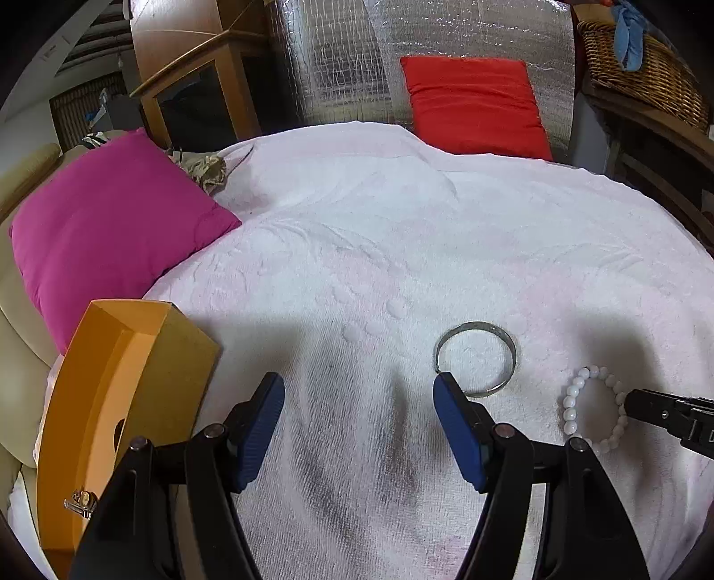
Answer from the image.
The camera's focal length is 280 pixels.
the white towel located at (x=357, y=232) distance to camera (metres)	0.310
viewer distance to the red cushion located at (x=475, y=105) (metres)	0.538
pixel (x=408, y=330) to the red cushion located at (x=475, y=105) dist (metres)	0.710
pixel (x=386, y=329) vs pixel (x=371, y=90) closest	pixel (x=386, y=329)
